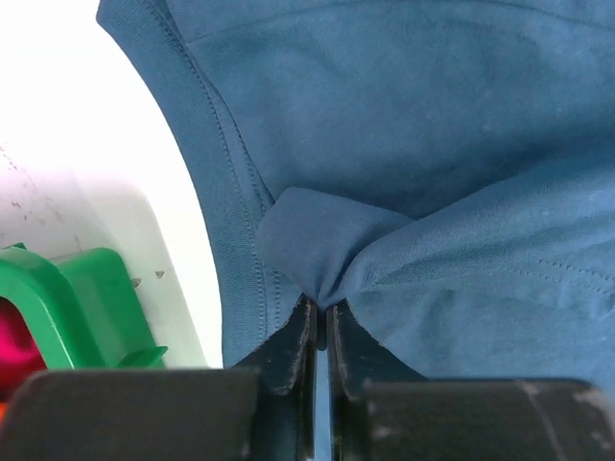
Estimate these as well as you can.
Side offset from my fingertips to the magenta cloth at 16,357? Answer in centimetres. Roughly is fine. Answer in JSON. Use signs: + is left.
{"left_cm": 11}
